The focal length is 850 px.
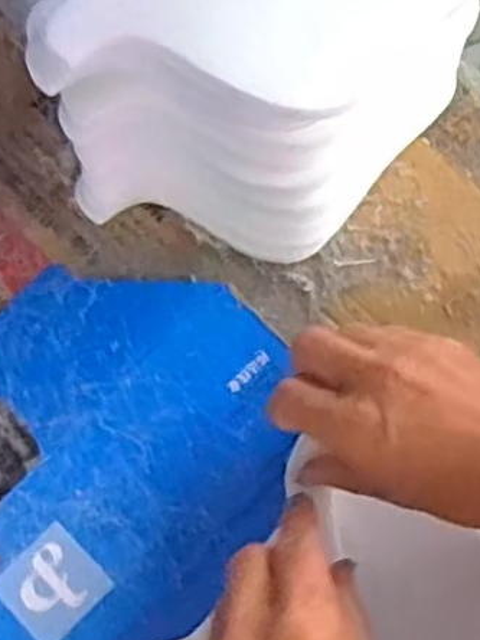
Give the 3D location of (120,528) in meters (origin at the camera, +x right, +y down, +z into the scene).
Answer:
(-0.062, 0.109, 0.454)

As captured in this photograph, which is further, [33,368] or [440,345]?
[33,368]

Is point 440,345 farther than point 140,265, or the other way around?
point 140,265

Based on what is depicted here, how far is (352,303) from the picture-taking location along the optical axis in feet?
1.585

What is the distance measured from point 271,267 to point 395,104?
0.122m

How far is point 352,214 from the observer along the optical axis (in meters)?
0.498

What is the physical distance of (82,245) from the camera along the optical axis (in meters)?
0.508

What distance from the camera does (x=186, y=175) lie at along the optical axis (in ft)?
1.541

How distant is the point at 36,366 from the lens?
48.2 cm

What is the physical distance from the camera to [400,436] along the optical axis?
357 millimetres

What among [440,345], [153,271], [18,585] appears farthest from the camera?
[153,271]

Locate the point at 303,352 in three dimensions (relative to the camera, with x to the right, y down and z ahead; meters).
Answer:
(0.030, 0.015, 0.400)

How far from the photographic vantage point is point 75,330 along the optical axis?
19.15 inches

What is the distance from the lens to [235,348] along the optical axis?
0.475 m

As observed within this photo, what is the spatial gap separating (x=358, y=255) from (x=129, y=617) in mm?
232

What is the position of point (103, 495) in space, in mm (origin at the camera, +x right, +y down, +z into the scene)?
(-71, 92, 458)

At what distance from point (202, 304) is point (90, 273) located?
0.228 feet

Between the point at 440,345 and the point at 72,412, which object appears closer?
the point at 440,345

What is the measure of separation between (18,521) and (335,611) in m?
0.196

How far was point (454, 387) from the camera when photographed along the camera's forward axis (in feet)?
1.189

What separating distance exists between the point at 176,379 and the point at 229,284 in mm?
62

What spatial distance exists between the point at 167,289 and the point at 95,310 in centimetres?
4.2

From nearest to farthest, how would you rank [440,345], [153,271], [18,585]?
[440,345], [18,585], [153,271]
